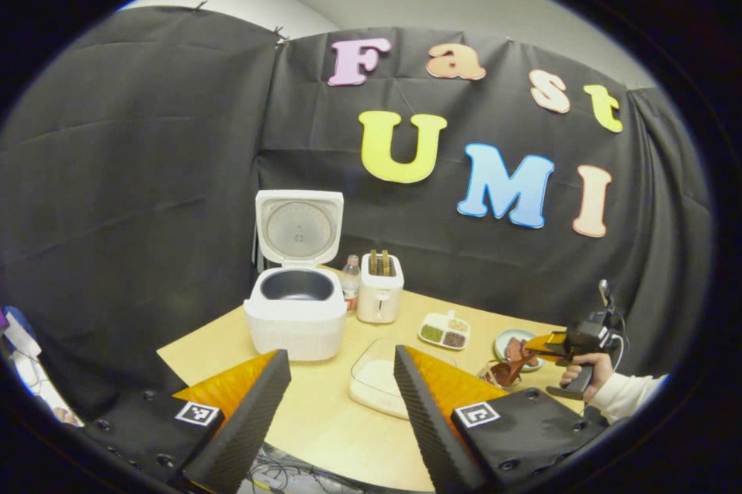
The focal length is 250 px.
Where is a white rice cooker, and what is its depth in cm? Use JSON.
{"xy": [296, 316], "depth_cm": 53.3}
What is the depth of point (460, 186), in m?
0.870
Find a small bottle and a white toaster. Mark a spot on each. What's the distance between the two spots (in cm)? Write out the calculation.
Small bottle: pixel (351, 284), depth ≈ 79.4 cm
White toaster: pixel (379, 299), depth ≈ 75.6 cm
Difference across the image ≈ 10.3 cm
Depth difference = 79.4 - 75.6 = 3.8 cm
Total distance = sqrt(difference across the image^2 + depth difference^2) = sqrt(10.3^2 + 3.8^2) = 11.0 cm
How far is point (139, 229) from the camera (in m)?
0.713
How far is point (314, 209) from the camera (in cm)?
72.0
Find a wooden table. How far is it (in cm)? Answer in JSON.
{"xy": [312, 423], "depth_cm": 40.4}
